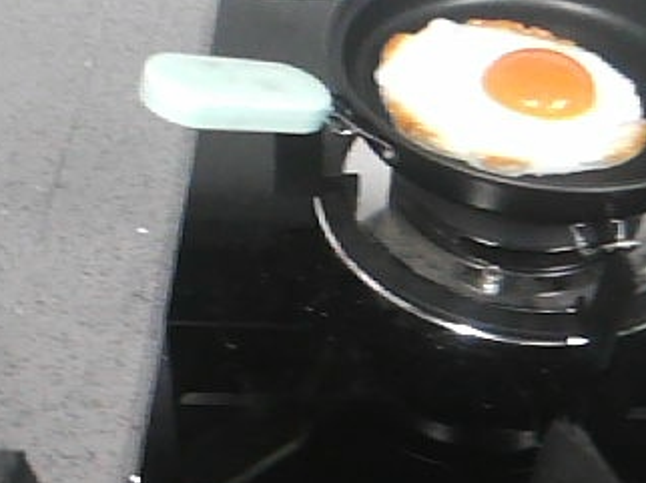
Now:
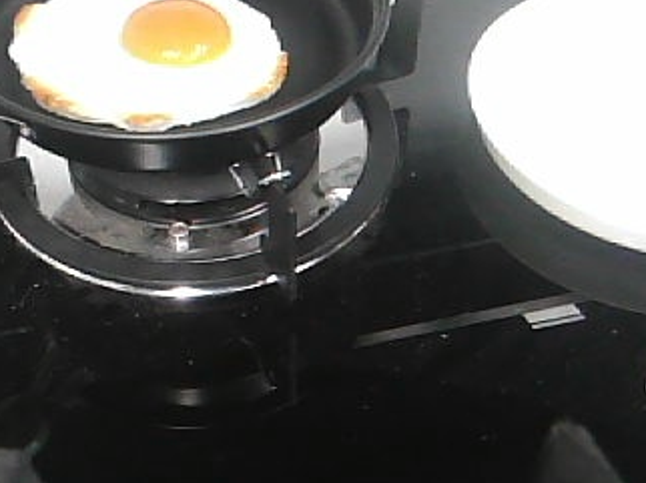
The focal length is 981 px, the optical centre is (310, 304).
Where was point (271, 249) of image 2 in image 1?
[591, 314]
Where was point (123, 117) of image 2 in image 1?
[479, 156]
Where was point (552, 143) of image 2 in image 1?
out of view
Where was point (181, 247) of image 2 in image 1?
[490, 290]
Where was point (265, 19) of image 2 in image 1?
[630, 85]
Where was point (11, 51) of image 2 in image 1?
[376, 74]
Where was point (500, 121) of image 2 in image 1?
out of view
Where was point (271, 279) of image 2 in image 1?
[577, 341]
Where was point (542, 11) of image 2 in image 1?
out of view
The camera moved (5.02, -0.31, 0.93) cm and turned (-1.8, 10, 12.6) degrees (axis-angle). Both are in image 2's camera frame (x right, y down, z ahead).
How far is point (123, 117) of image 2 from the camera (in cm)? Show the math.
In image 1: (479, 156)
Lens distortion: small
With the camera's turn undone = (479, 156) rotated by (1.8, -10, -12.6) degrees = (269, 112)
Parallax in x = 269 - 123 = 146 px
Pixels from centre = 269 - 310 = -41 px
Depth = (focal length * move right - pixels from centre * move ahead) / parallax = (981 * 5.02 - (-41) * 0.93) / 146 = (4924.62 - (-38.13)) / 146 = 4962.75 / 146 = 34.0 cm
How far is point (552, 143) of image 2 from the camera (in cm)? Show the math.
In image 1: out of view, so can't triangulate
Estimated depth ≈ 43.7 cm
